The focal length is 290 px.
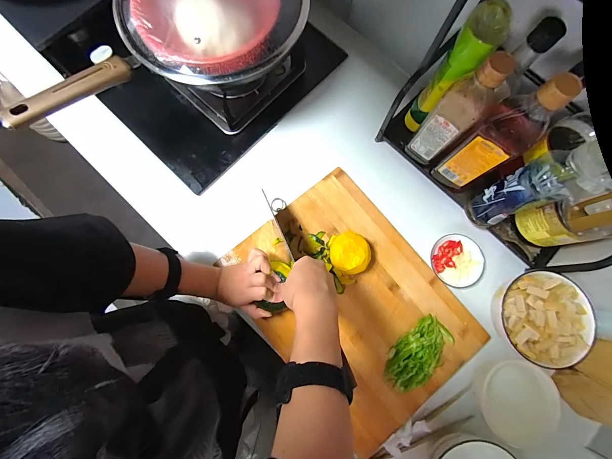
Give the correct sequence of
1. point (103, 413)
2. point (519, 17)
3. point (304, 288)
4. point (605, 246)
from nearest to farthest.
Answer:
point (103, 413), point (304, 288), point (519, 17), point (605, 246)

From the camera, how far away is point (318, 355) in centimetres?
27.2

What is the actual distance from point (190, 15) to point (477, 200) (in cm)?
57.9

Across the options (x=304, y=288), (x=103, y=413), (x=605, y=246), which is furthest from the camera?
(x=605, y=246)

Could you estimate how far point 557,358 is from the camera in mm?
446

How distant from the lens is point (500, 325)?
482mm

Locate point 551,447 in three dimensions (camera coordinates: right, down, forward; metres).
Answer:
(0.435, 0.387, 0.510)

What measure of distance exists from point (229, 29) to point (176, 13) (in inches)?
3.37

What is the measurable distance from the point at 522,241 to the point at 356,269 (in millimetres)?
332

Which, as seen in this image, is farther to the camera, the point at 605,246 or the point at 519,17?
the point at 605,246

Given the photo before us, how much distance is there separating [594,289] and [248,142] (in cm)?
67.2

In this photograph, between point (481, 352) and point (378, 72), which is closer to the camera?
point (481, 352)

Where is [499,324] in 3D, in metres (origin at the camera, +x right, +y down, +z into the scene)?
(0.325, 0.160, 0.483)

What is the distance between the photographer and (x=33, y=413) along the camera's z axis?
173mm

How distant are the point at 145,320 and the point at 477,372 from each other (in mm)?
550

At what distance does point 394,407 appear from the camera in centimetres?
47.6

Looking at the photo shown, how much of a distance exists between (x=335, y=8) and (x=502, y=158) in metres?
0.52

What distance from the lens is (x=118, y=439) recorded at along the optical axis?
23.9 cm

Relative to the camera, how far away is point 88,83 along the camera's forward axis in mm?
416

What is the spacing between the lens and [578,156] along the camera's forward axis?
0.36m

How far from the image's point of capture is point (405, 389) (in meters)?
0.49

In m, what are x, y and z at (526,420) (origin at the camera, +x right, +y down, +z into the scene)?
(0.344, 0.299, 0.449)

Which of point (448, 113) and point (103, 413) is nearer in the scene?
point (103, 413)
